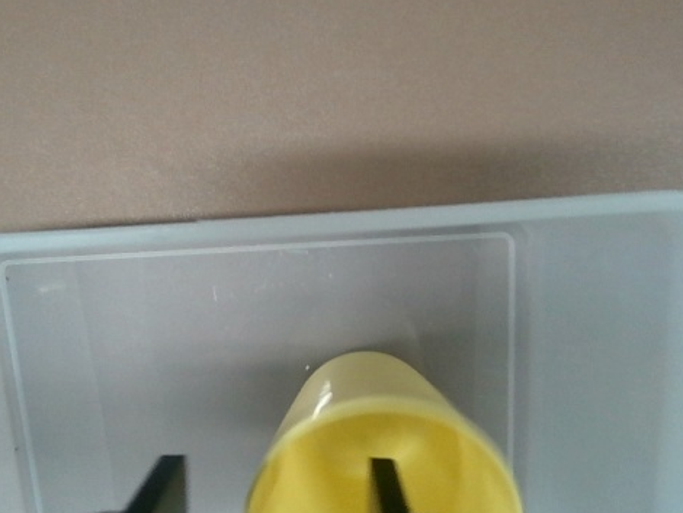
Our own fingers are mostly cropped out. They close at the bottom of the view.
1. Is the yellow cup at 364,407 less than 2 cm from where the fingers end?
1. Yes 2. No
2
